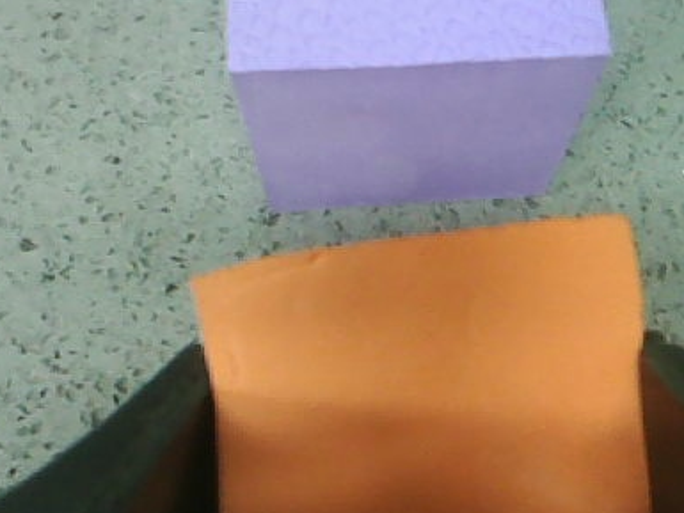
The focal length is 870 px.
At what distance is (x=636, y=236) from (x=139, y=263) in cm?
10.6

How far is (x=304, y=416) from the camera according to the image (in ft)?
0.353

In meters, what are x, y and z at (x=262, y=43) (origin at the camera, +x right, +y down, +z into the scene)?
(-0.012, -0.033, 0.135)

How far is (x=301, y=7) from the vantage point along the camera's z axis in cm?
13.7

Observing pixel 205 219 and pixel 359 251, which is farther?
pixel 205 219

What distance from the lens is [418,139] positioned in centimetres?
15.8

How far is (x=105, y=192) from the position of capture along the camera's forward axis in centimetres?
19.2

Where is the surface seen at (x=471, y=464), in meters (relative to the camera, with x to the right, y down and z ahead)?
(0.016, 0.025, 0.107)

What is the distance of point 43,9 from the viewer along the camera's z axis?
0.682 feet

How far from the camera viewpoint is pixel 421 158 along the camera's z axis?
0.166 metres

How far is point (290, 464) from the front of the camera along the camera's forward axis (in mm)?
107

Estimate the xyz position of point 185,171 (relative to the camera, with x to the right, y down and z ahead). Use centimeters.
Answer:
(-3.4, -1.9, 19.4)

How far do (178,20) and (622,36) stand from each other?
10.5 cm

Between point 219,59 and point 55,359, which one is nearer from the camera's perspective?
point 55,359

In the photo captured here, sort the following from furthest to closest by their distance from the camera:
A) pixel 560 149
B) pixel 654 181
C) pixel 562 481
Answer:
pixel 654 181 > pixel 560 149 > pixel 562 481

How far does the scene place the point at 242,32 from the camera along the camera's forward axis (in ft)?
0.445

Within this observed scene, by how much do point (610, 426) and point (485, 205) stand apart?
0.085 metres

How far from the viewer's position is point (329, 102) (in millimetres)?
143

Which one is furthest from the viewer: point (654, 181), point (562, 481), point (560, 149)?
point (654, 181)

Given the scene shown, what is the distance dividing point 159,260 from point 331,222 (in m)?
0.036

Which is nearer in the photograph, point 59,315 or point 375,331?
point 375,331

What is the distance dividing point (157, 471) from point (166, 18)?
0.141 metres

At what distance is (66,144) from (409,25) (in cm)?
9.4
